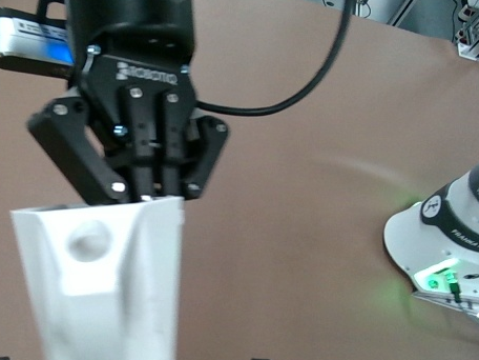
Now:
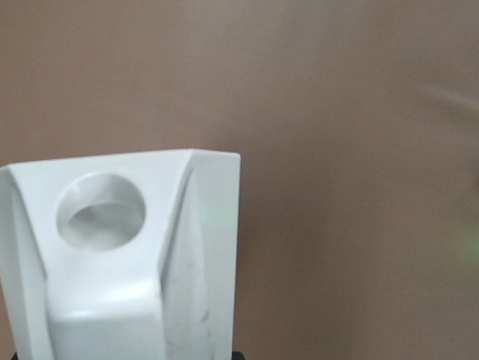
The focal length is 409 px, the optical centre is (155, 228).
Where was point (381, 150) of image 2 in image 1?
[283, 216]
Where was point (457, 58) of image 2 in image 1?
[348, 127]
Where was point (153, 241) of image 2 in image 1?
moved
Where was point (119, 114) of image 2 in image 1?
[35, 199]
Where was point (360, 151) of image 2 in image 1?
[263, 218]
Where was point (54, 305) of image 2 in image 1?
moved
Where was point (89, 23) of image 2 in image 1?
[9, 114]
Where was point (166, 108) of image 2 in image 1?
hidden
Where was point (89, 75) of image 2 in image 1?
[7, 163]
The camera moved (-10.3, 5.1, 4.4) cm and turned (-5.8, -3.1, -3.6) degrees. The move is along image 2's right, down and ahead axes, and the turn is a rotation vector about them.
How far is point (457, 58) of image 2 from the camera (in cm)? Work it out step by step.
Match in image 1: (348, 127)
Lens distortion: small
Without the rotation = (348, 127) rotated by (5.8, 3.1, 3.6) degrees = (390, 92)
Parallax in x = 390 - 457 = -67 px
Pixels from centre = 390 - 155 = 235 px
Depth = (focal length * move right - pixels from centre * move ahead) / parallax = (409 * (-10.3) - 235 * 4.4) / (-67) = (-4212.7 - 1034) / (-67) = -5246.7 / (-67) = 78.3 cm
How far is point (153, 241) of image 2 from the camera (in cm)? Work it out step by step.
Match in image 1: it moved, so can't triangulate
Depth by eye: about 11.2 cm
